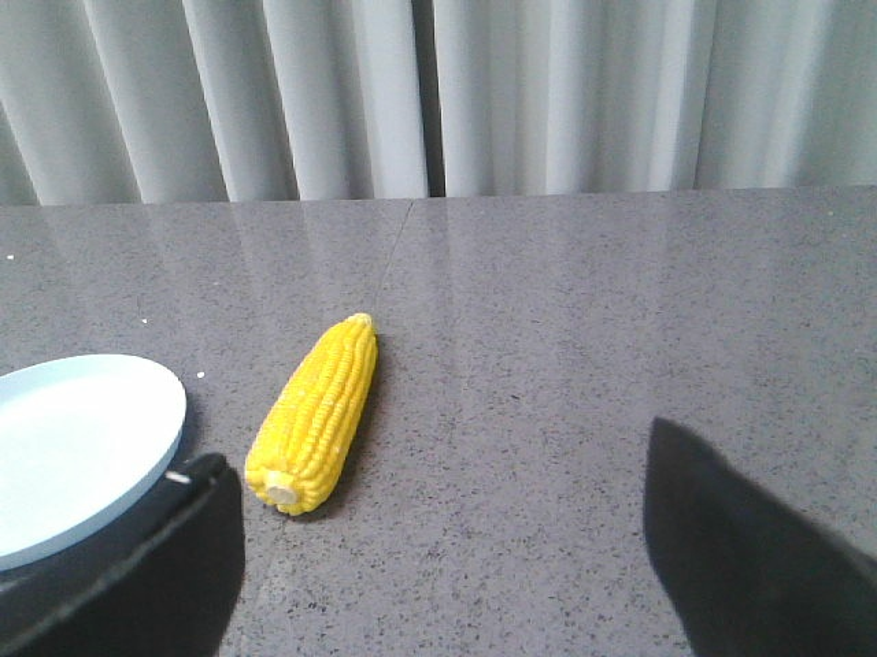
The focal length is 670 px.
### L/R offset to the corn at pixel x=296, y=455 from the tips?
left: 78 mm

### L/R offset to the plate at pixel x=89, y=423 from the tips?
left: 235 mm

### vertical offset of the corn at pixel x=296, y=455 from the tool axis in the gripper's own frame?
down: 126 mm

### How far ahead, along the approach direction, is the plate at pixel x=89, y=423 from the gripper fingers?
300 mm

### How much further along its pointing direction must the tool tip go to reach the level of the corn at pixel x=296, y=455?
211 mm

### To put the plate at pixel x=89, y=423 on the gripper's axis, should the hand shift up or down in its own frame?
down

